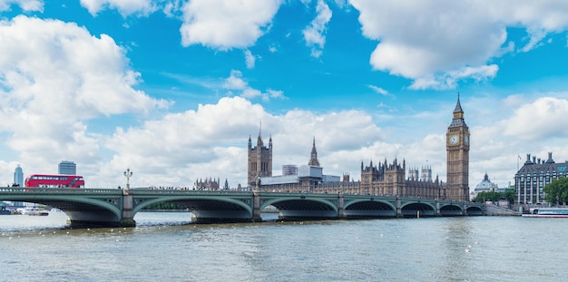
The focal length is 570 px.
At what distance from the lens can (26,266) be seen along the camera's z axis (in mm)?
35969

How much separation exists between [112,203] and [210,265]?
34625 millimetres

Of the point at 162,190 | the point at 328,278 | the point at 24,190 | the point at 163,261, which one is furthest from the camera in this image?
the point at 162,190

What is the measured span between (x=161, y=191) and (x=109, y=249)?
101 feet

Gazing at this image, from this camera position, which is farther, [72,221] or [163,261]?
[72,221]

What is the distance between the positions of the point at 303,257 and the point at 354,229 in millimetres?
33075

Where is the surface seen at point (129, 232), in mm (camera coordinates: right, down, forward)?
(-16964, 10049, 62219)

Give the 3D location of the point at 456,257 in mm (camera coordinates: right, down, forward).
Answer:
(13556, 9108, 44500)

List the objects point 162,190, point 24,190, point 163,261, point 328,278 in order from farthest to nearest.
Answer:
point 162,190 → point 24,190 → point 163,261 → point 328,278

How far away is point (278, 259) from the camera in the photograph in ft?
135

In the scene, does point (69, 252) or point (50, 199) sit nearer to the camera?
point (69, 252)

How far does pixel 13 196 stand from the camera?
5934 cm

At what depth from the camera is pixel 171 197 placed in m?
74.8

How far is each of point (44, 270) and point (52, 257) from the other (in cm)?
643

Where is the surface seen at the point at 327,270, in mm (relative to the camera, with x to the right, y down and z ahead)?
(2768, 8332, 36438)

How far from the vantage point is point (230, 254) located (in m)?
43.8

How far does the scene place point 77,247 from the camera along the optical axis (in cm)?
4588

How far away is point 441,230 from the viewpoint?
76938 millimetres

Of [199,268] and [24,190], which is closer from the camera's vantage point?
[199,268]

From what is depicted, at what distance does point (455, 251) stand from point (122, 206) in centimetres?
4063

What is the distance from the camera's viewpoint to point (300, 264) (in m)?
39.2

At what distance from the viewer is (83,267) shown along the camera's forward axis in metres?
35.4

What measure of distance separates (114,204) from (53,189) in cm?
867
